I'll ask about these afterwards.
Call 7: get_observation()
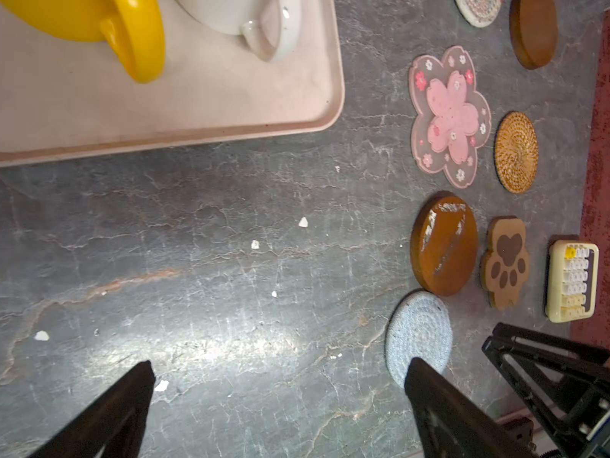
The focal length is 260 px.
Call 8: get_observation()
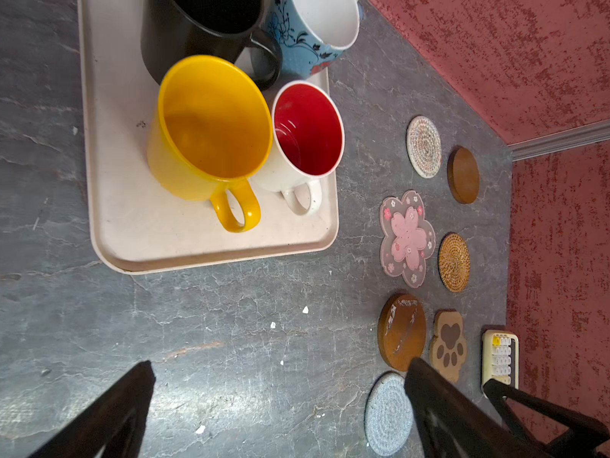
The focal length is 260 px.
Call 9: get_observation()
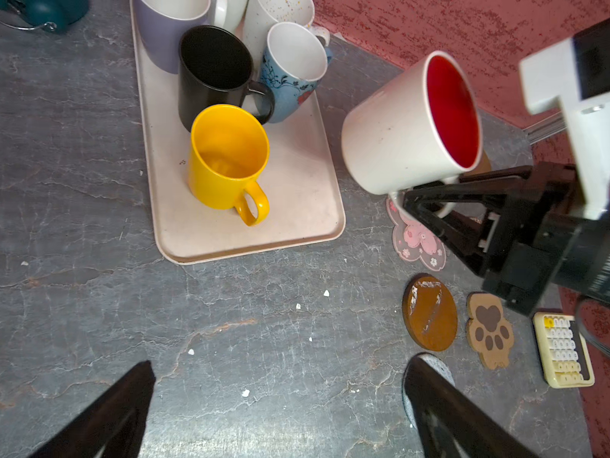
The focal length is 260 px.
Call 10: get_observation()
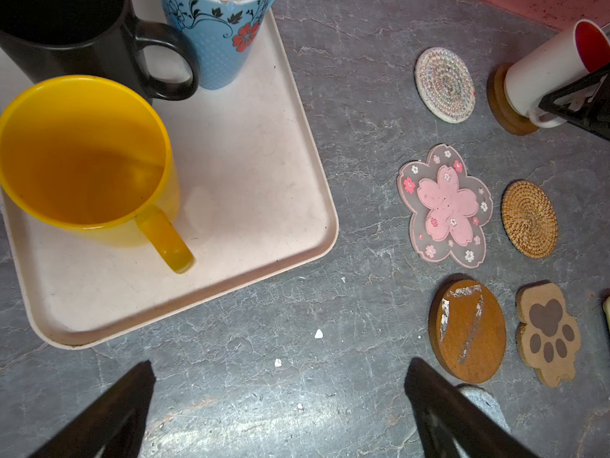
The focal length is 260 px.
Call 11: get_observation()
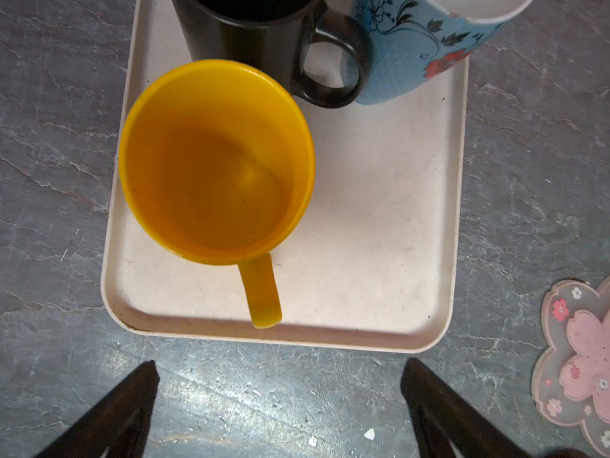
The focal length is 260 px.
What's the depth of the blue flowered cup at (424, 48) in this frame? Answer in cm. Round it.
Depth: 14 centimeters.

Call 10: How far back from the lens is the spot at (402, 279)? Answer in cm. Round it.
The camera is 31 centimeters from the spot at (402, 279).

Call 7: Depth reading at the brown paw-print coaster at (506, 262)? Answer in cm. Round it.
Approximately 40 centimeters.

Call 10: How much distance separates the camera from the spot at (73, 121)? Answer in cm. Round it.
15 centimeters from the camera.

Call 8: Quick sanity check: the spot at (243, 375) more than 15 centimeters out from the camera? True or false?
true

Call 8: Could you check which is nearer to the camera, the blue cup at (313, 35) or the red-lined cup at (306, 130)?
The blue cup, I think.

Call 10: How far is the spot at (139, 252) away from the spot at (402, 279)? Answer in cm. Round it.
Estimated: 28 centimeters.

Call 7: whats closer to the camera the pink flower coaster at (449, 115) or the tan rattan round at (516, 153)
Closer: the pink flower coaster

